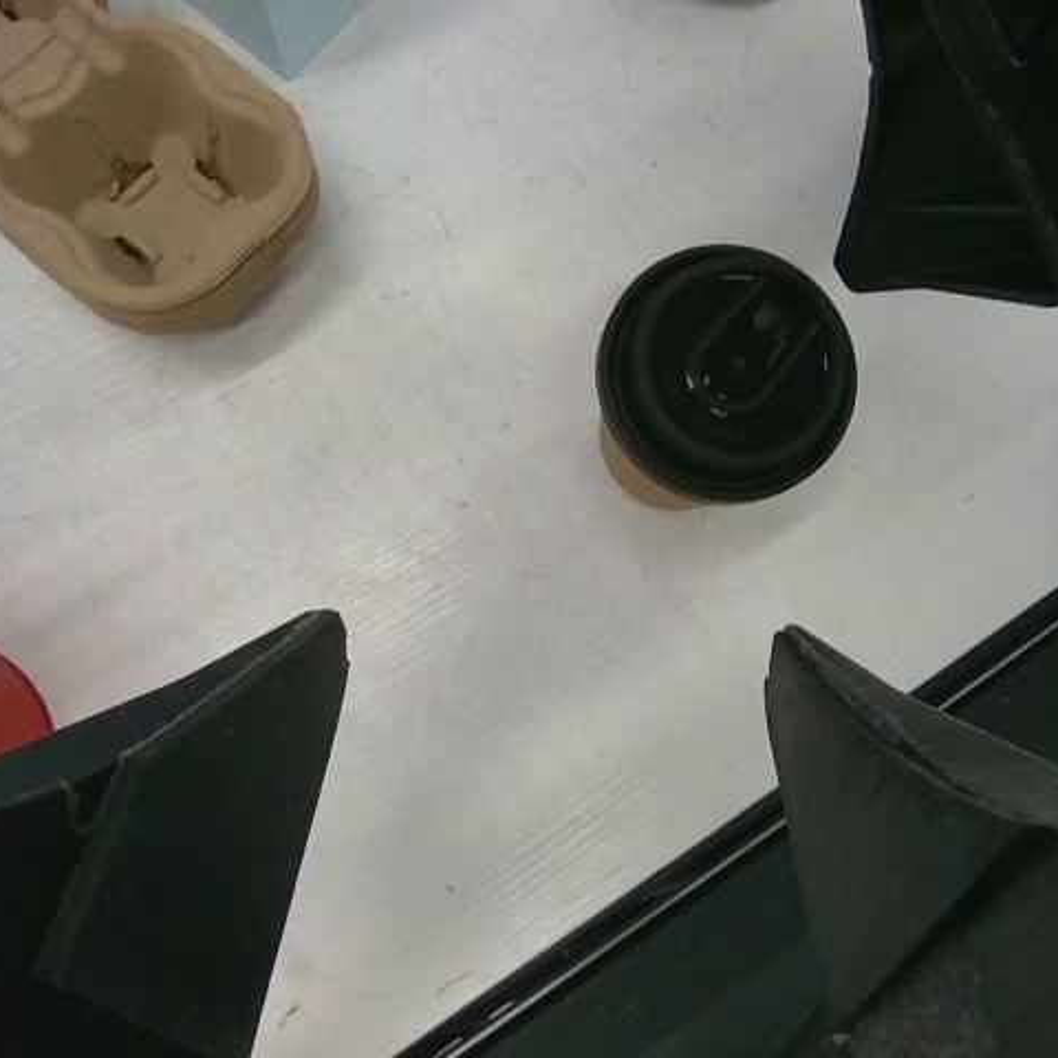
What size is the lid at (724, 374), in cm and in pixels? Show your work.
True size ≈ 8.6 cm
Edges: (598, 374), (856, 374)
Apparent size = 856 - 598 = 258 px
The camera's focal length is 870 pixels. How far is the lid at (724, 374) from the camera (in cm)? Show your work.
Distance from the camera = focal length · true size / apparent size = 870 · 8.6 / 258 = 29.0 cm
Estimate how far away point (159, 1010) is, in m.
0.087
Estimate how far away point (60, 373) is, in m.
0.360
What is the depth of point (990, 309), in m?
0.417
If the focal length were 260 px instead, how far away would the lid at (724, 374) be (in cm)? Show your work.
Distance from the camera = focal length · true size / apparent size = 260 · 8.6 / 258 = 8.7 cm
